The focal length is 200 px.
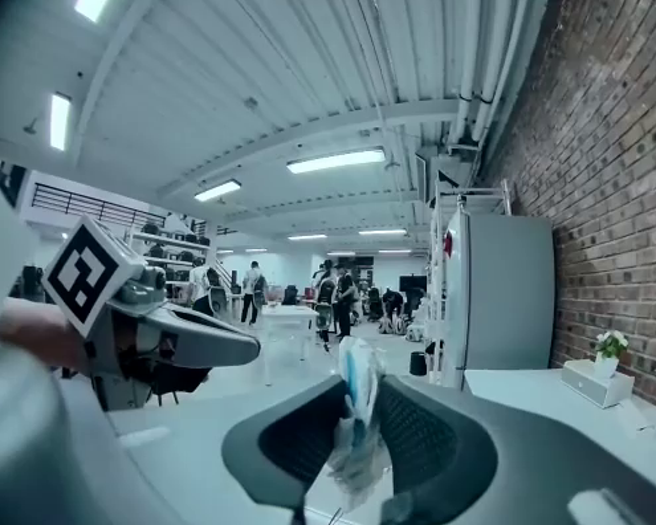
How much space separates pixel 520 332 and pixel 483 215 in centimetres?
63.5

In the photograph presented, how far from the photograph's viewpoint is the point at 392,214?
4.123 metres

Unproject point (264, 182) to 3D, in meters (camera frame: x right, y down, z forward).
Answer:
(-1.143, -1.411, 3.445)

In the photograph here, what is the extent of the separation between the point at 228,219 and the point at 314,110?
367.0 centimetres

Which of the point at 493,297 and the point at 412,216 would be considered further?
the point at 412,216

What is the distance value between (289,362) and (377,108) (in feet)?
10.144

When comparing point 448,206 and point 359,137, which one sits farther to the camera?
point 359,137

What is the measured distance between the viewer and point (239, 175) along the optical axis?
3199 millimetres

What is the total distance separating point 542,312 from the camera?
63.0 cm

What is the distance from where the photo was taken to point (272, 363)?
2.470m

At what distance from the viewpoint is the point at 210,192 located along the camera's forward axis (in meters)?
3.153

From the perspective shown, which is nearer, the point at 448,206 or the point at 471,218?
the point at 471,218

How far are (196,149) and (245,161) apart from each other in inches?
32.49

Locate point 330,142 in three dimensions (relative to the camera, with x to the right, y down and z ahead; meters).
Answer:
(-0.006, -1.512, 2.355)

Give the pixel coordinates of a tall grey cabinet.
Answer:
[506,293]

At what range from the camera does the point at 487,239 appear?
0.805 meters

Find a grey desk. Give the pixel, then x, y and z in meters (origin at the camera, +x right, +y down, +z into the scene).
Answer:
(533, 394), at (0.636, 0.418, 0.348)

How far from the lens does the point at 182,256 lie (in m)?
4.134

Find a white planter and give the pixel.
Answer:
[606,365]

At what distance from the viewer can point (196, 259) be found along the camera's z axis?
4329 mm
